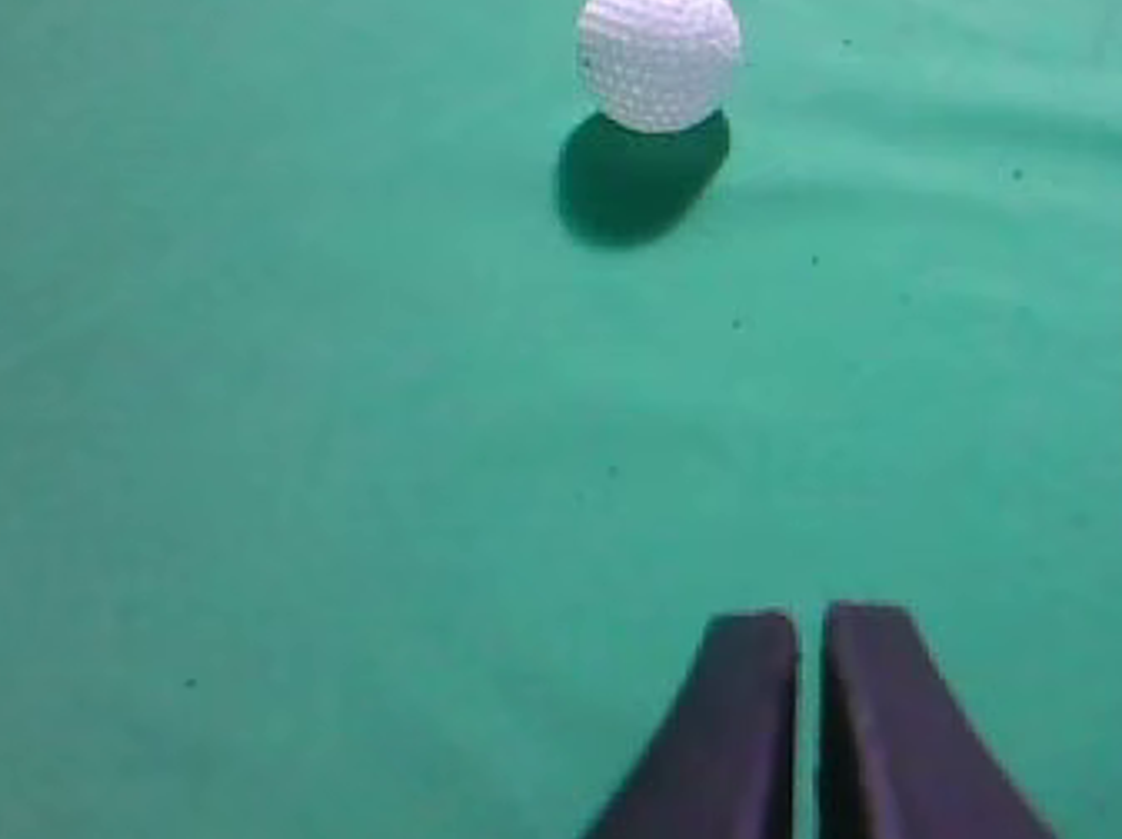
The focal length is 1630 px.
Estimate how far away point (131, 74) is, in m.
0.438
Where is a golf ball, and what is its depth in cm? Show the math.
Position in the image: (657, 24)
Opposite edges: (577, 48), (740, 48)
Apparent size = 740 - 577 = 163 px
Physical size ≈ 3.8 cm
Distance = focal length × physical size / apparent size = 1630 × 3.8 / 163 = 38.0 cm
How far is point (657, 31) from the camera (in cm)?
37.5
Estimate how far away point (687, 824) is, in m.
0.086
